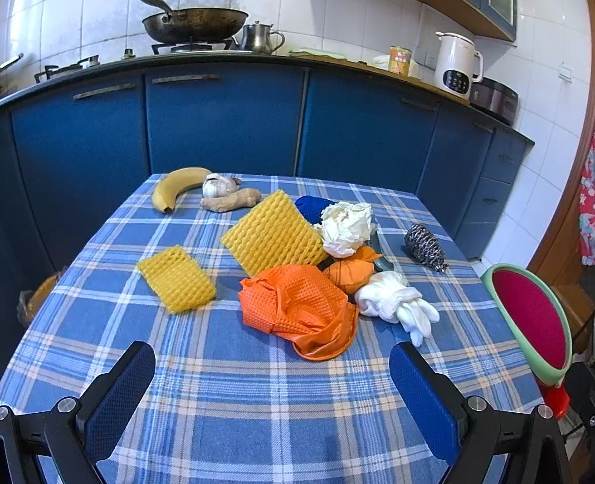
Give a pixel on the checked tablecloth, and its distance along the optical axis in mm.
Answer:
[263, 429], 162 mm

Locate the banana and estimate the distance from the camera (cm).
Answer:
(177, 186), 41.7 cm

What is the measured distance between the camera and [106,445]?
5.2cm

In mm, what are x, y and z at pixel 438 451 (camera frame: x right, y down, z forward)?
(45, 61, 59)

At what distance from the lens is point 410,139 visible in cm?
79.9

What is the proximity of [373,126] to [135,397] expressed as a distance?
81.4 cm

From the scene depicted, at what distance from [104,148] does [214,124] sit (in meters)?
0.276

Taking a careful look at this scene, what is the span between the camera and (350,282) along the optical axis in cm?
26.2

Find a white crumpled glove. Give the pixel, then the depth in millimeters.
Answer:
[395,304], 239 millimeters

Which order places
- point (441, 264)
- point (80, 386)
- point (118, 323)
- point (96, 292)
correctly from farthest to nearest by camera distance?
point (441, 264)
point (96, 292)
point (118, 323)
point (80, 386)

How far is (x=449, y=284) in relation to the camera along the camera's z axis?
327 mm

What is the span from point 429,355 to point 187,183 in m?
0.426

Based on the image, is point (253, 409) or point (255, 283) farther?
point (255, 283)

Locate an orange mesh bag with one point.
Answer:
(295, 306)

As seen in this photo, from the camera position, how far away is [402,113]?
73.9 cm

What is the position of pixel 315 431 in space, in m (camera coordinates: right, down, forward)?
(0.016, 0.133, 0.166)

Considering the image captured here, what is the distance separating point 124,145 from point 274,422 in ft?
2.131

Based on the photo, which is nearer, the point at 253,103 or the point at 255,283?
the point at 255,283

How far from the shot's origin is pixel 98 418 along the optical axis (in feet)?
0.172

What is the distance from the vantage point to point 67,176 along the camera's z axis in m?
0.513

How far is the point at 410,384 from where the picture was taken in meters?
0.088
